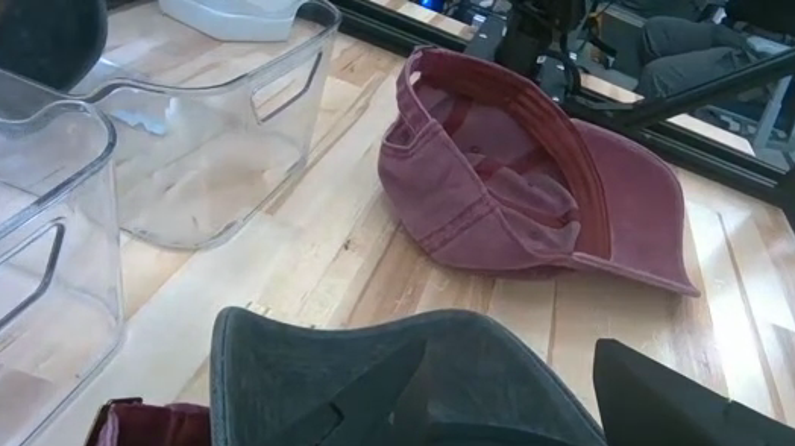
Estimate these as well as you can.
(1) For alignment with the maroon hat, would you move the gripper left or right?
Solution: right
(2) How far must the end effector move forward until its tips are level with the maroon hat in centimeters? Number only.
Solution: 33.2
